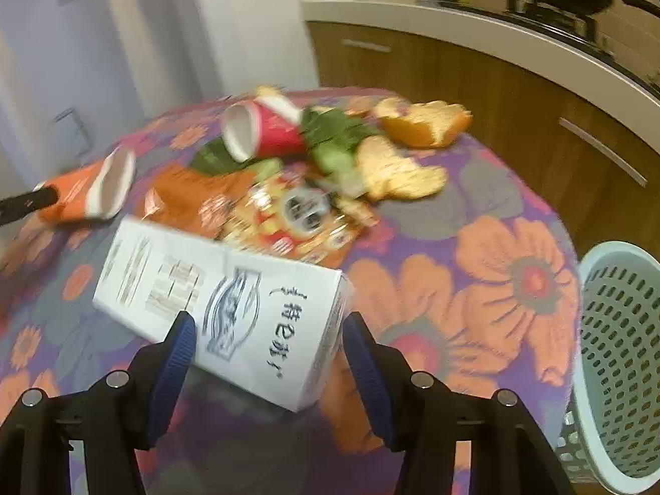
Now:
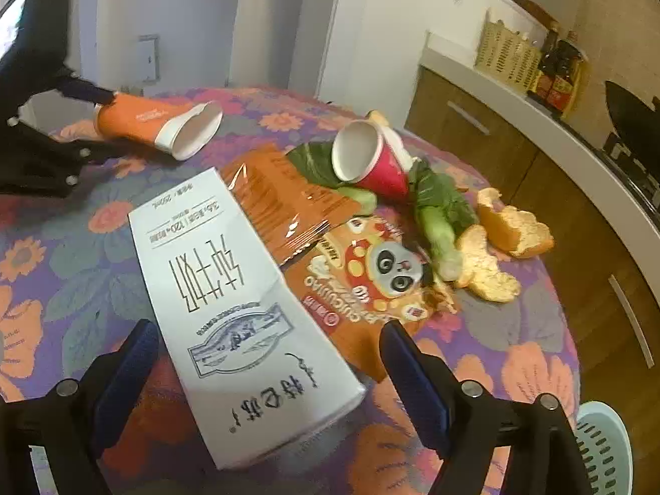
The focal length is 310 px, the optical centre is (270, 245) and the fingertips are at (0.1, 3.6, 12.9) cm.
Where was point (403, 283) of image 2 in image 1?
[317, 219]
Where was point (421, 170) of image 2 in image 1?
[307, 116]
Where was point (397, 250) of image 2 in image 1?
[301, 193]
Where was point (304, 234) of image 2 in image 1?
[214, 220]
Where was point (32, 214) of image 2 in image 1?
[21, 309]
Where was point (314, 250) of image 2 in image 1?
[225, 230]
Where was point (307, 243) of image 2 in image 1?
[219, 226]
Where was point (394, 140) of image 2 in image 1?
[279, 104]
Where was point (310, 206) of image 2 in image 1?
[212, 195]
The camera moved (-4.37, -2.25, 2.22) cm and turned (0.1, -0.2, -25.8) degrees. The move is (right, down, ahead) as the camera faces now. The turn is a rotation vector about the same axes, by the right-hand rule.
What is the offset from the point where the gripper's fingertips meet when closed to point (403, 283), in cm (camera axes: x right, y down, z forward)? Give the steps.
Match in image 1: (317, 219)
Lens distortion: too large to triangulate
Estimated depth: about 16.2 cm
Right of the camera: about 7.5 cm
Down from the camera: about 2.1 cm
Offset = (right, down, depth) - fingertips = (7.5, 2.1, 16.2) - (0.1, 3.6, 12.9) = (7.4, -1.5, 3.3) cm
Between the fingers? no
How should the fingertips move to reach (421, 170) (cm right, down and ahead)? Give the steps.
Match in image 1: (307, 116)
Lens distortion: too large to triangulate
Estimated depth: about 21.5 cm
Right of the camera: about 11.7 cm
Down from the camera: about -5.8 cm
Offset = (right, down, depth) - fingertips = (11.7, -5.8, 21.5) - (0.1, 3.6, 12.9) = (11.6, -9.4, 8.6) cm
Between the fingers? no
